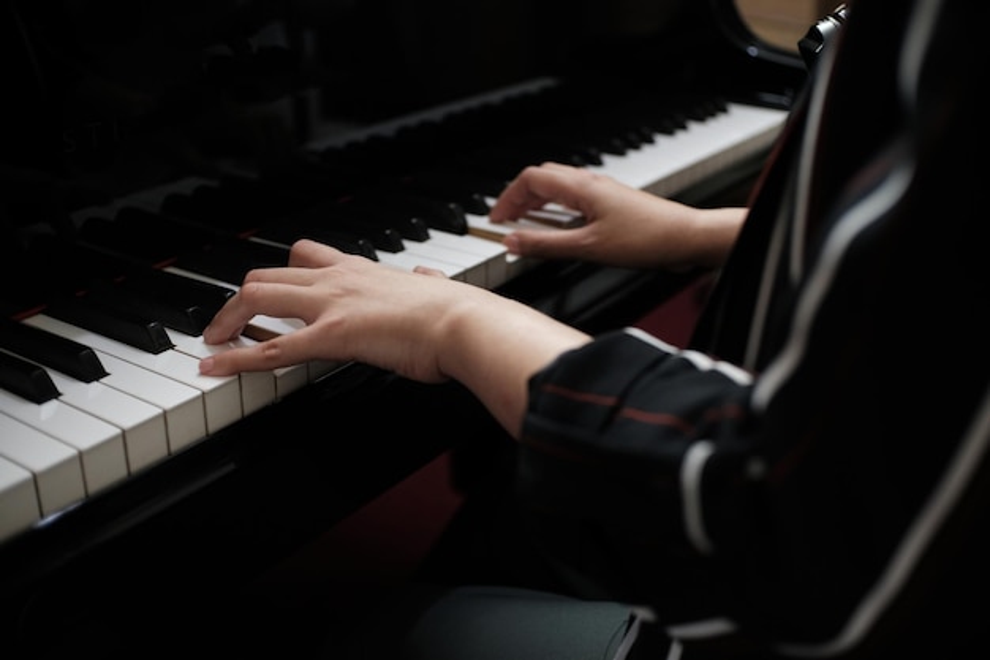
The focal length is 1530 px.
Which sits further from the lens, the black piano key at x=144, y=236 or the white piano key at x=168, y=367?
The black piano key is the more distant one.

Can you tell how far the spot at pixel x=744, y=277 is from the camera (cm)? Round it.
Approximately 78cm.

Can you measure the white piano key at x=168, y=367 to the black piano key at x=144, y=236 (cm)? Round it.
Somewhere around 18cm.

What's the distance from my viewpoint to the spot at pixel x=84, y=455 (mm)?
It's 810mm away.

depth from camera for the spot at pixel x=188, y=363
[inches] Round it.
The spot at pixel x=188, y=363 sits about 36in away.

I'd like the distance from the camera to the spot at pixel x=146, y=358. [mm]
Around 913mm.

